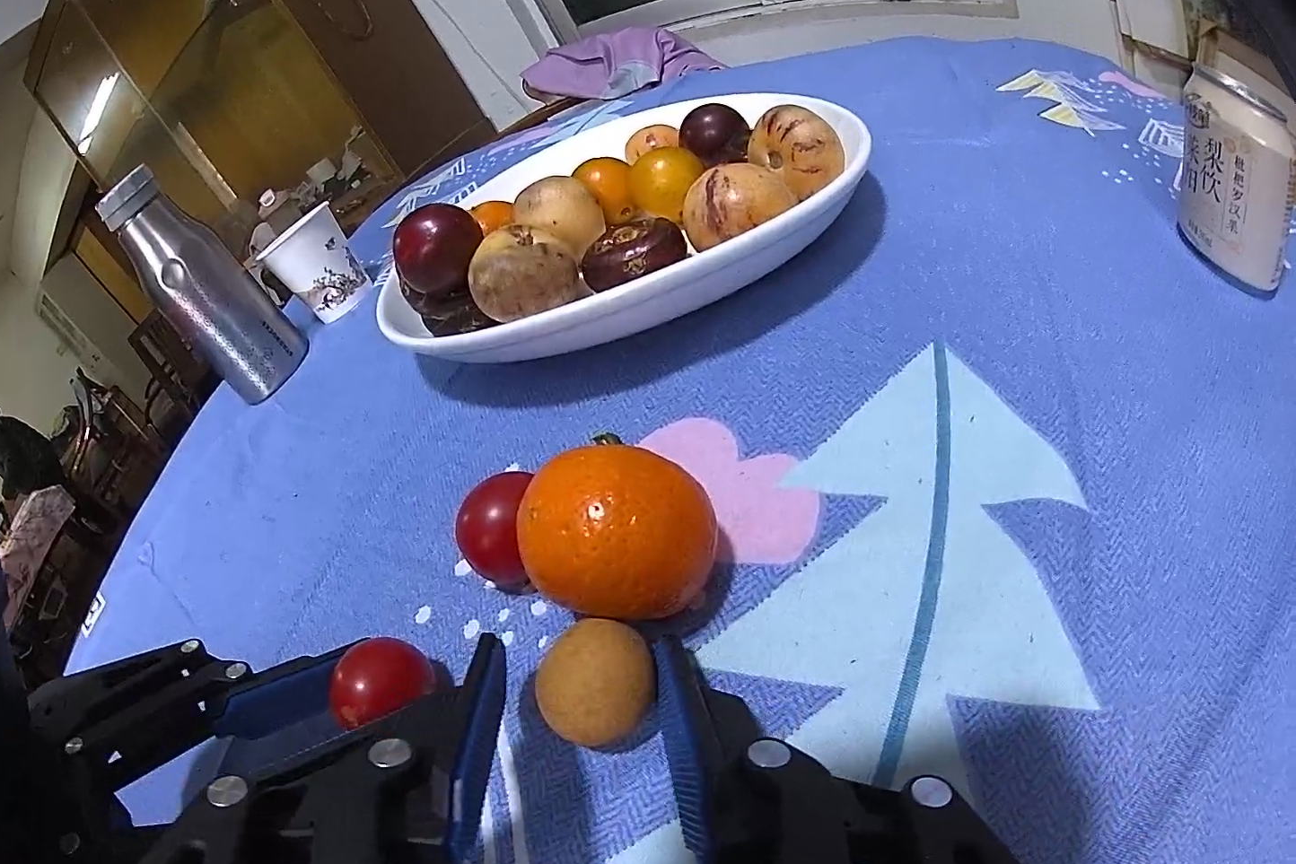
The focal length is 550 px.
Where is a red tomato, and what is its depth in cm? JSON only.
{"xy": [494, 528], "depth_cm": 14.2}
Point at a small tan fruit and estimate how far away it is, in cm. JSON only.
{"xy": [594, 682], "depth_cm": 10.9}
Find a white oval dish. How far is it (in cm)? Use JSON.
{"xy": [624, 321], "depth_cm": 16.8}
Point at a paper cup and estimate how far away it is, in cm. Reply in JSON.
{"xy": [314, 263], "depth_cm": 35.3}
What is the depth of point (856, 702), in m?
0.102
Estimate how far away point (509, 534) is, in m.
0.141
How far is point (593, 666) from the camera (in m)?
0.111
